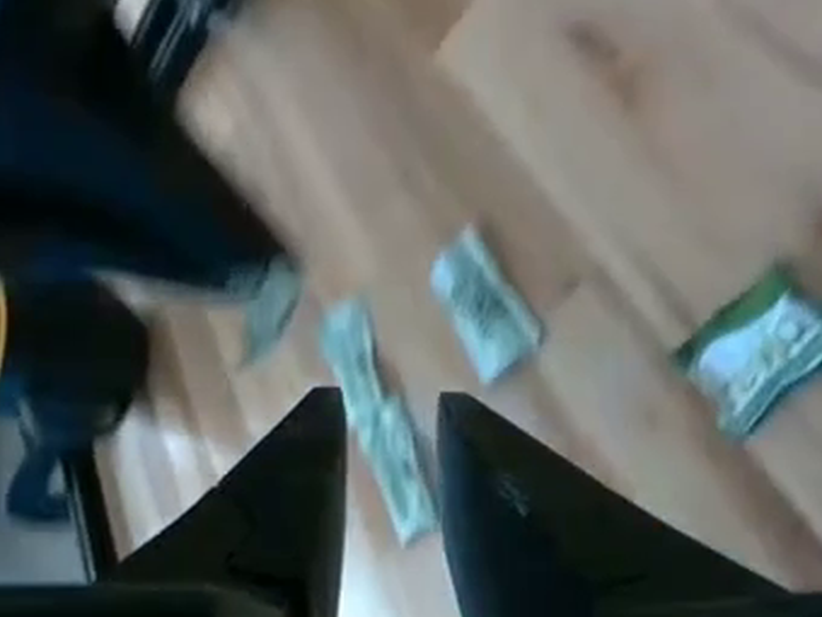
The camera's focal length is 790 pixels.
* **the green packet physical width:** 4.3 centimetres
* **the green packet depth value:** 23.7 centimetres
